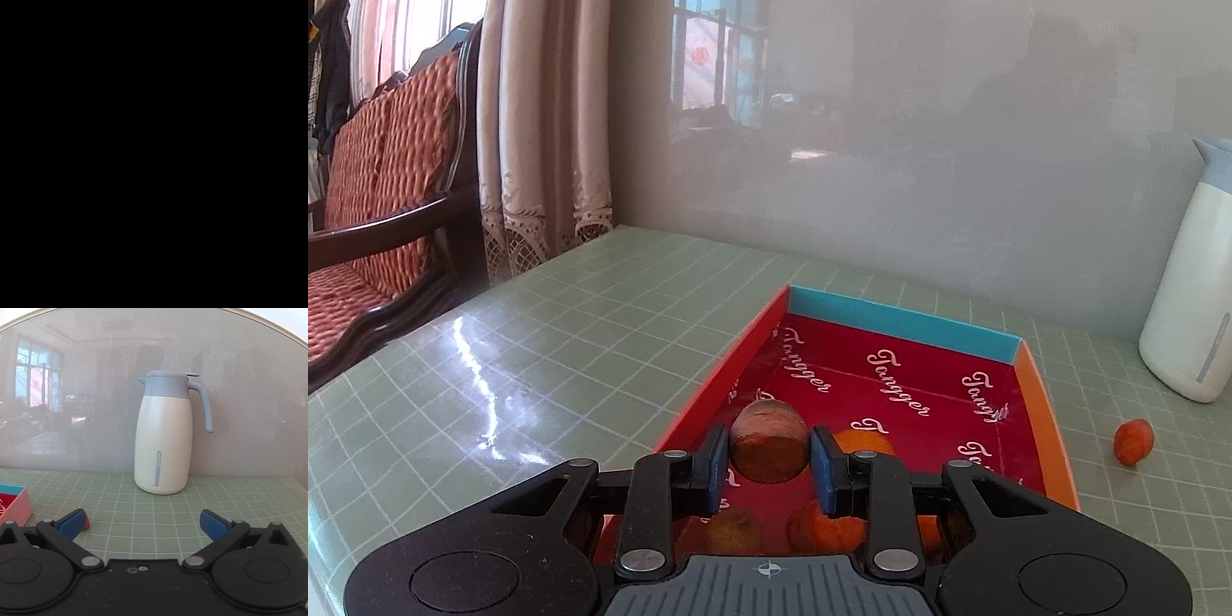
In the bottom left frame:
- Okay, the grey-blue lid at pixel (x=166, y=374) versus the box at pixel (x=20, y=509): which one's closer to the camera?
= box
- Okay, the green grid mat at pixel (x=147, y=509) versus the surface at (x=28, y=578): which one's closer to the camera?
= surface at (x=28, y=578)
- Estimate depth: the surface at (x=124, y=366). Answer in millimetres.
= 415
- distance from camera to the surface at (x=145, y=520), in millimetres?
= 304
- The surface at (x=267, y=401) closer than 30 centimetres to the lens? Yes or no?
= no
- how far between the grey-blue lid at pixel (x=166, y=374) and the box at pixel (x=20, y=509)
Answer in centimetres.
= 37.0
